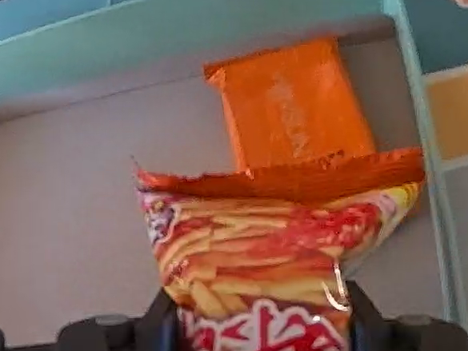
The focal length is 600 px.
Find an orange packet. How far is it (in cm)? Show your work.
Location: (292, 106)
Endpoints: (227, 125), (354, 93)
Apparent size = sqrt((354 - 227)^2 + (125 - 93)^2) = 131 px
Real size ≈ 5.7 cm
Depth = focal length * real size / apparent size = 600 * 5.7 / 131 = 26.1 cm
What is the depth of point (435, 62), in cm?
28.0
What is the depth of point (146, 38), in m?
0.300
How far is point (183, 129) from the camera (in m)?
0.297
